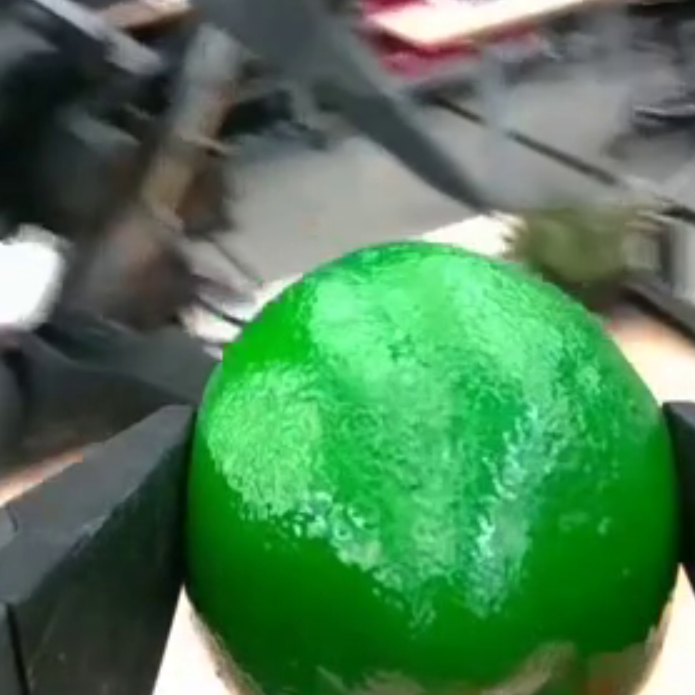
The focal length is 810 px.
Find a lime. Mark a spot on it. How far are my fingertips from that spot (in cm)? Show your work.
Where the fingertips would meet: at (424, 433), depth ≈ 10.9 cm
Lime: at (431, 478), depth ≈ 7.9 cm
Forward = object depth - fingertip depth = 7.9 - 10.9 = -3.0 cm
Right of the fingertips ≈ -0.2 cm
Down from the fingertips ≈ -0.1 cm
Straight-line distance = √(forward² + right² + down²) = √((-3.0)² + (-0.2)² + (-0.1)²) = 3.0 cm
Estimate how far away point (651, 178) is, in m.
2.93
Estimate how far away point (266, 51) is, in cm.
19.0
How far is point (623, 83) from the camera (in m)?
3.48
